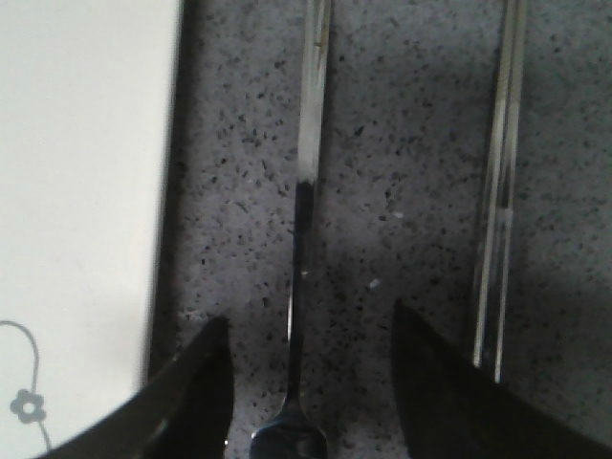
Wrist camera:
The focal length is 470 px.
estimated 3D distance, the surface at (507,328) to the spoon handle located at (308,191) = 8 cm
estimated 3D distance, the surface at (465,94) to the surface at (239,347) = 11 cm
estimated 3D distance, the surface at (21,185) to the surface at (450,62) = 15 cm
